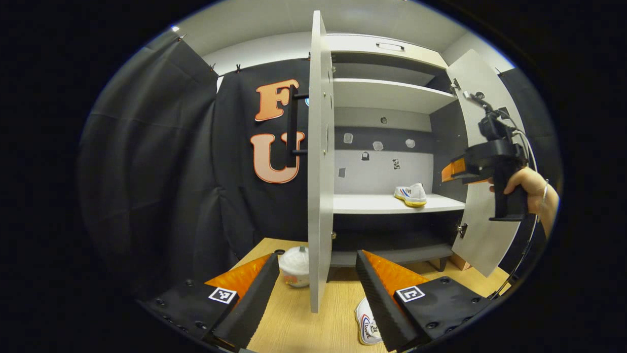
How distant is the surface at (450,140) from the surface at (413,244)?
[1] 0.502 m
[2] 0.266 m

1

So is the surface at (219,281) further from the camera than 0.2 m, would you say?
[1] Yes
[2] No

2

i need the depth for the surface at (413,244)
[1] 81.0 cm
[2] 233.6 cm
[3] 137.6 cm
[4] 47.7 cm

4

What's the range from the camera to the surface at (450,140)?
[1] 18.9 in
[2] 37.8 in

1

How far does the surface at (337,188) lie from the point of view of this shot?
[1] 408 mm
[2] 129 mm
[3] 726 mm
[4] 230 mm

3

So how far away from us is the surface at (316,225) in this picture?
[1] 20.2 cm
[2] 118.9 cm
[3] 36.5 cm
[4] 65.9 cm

1

